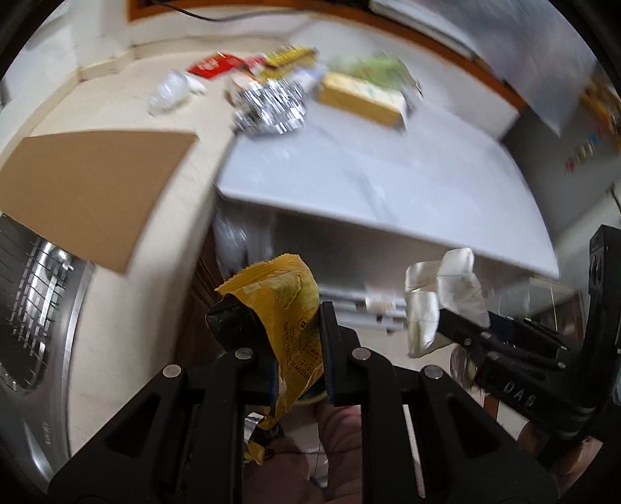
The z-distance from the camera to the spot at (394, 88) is 28.0 centimetres.
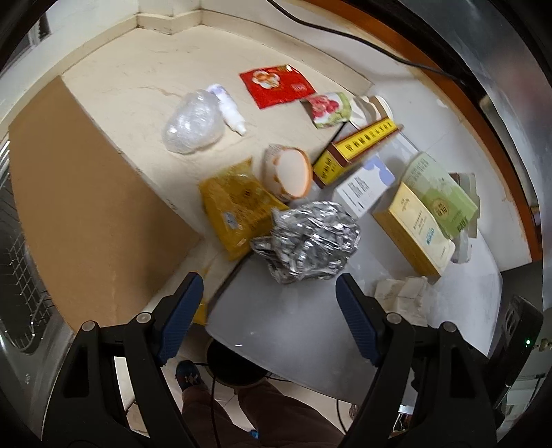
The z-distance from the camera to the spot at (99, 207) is 15.3 centimetres.
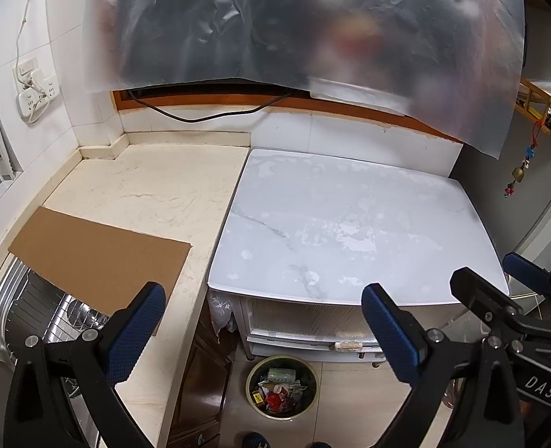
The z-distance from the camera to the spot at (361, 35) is 35.9 centimetres.
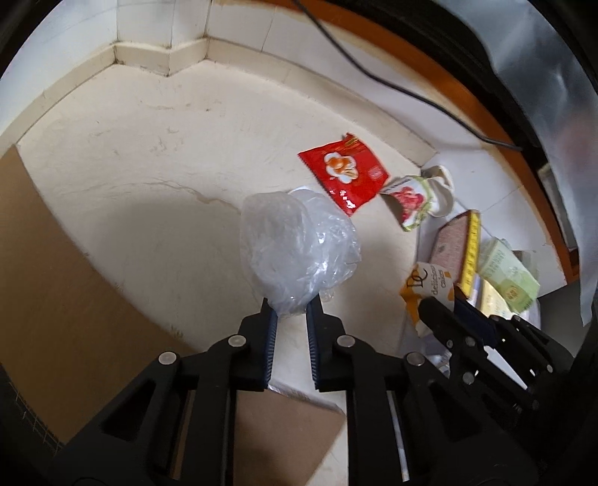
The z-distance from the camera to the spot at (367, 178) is 23.3 centimetres.
